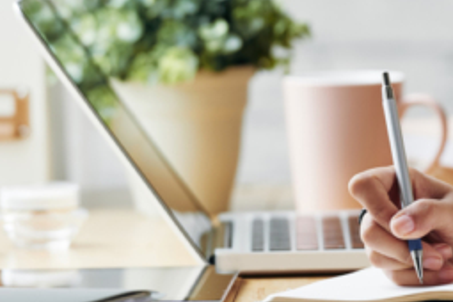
How do the ballpoint pen @ <400, 166> and the laptop @ <173, 192> compare in size? Which is bigger? Use a full sentence.
Answer:
When the ballpoint pen @ <400, 166> is compared to the laptop @ <173, 192>, the one with the greater longest dimension is the laptop.
Give the depth of the ballpoint pen @ <400, 166> relative to the camera. Use a full sentence.
Answer:
Along the camera's viewing axis, the ballpoint pen @ <400, 166> is 894mm out.
what's the real distance the laptop @ <173, 192> to the ballpoint pen @ <400, 166>
Use a full sentence.
Answer:
The distance of the laptop @ <173, 192> from the ballpoint pen @ <400, 166> is about 244mm.
